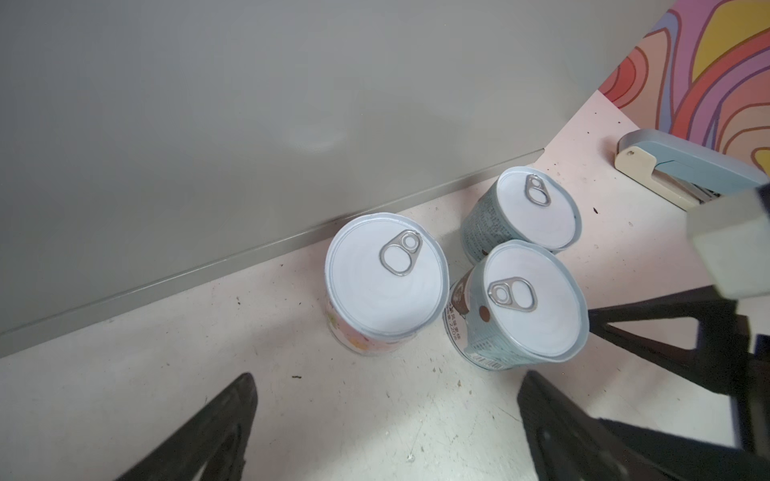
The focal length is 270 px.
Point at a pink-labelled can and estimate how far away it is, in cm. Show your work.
Pixel: (386, 269)
Endpoints: (326, 285), (448, 281)
Size in the image = sqrt((448 - 326)^2 + (285 - 281)^2) = 122 px
True size: about 7.3 cm
Depth = focal length * true size / size in the image = 270 * 7.3 / 122 = 16.2 cm
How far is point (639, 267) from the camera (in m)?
0.30
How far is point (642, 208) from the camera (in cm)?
34.8
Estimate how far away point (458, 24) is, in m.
0.13
